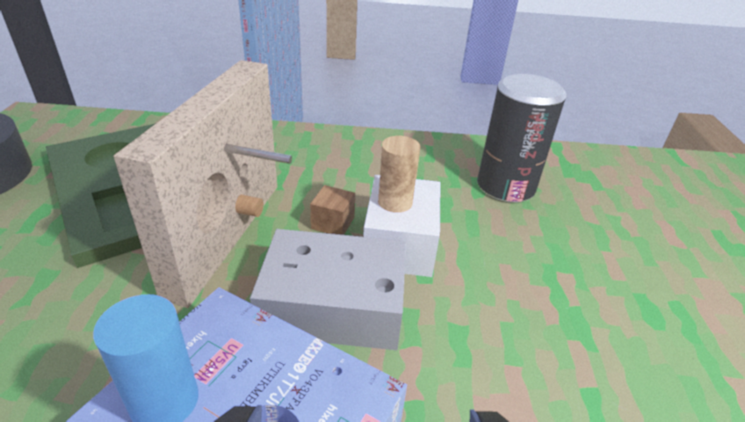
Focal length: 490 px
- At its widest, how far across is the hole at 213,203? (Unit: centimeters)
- 5.1 centimeters
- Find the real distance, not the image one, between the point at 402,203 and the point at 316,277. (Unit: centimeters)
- 10.3 centimeters
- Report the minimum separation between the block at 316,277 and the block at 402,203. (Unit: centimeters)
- 0.5 centimeters
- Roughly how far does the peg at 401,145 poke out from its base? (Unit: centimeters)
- 5.9 centimeters
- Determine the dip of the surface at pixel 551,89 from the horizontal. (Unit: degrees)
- 0°
